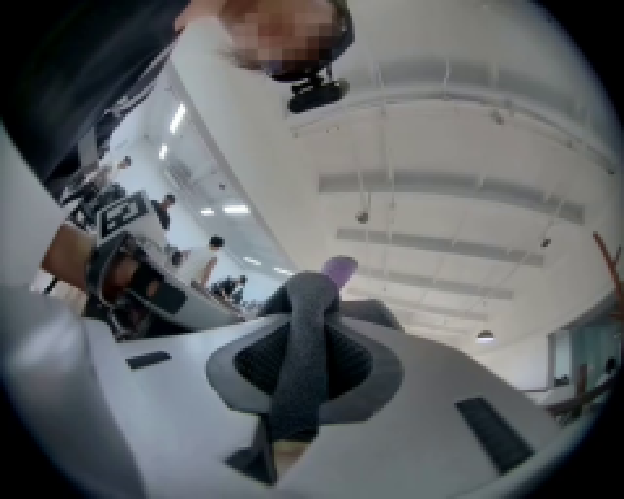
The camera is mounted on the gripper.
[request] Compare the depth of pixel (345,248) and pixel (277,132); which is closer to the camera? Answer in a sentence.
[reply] Pretty sure it's pixel (277,132).
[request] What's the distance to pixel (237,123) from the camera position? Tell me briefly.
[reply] Close to 1.37 metres.
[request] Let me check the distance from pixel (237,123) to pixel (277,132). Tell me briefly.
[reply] Roughly 0.69 metres.
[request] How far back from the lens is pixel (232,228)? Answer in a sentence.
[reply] The depth is 7.09 metres.
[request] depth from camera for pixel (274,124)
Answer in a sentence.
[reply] The depth is 1.80 metres.
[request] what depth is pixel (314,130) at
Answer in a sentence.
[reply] It's 1.91 metres away.
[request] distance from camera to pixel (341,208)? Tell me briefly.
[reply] 3.30 metres or so.
